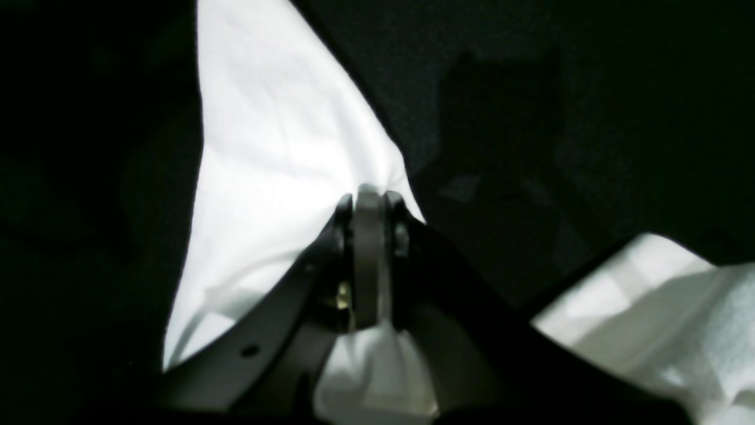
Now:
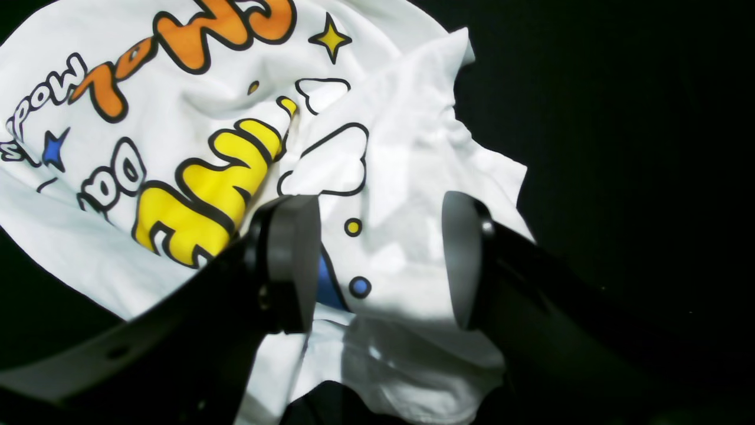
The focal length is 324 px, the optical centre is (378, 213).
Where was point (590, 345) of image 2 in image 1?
on the gripper
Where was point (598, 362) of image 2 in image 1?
on the gripper
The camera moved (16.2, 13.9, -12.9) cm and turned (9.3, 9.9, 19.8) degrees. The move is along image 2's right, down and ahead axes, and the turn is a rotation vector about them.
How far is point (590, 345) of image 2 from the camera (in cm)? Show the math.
Same point in image 1: it moves with the camera, so can't triangulate
Depth by eye ≈ 5.2 cm
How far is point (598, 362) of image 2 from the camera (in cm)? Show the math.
Same point in image 1: it moves with the camera, so can't triangulate
Depth by eye ≈ 5.1 cm
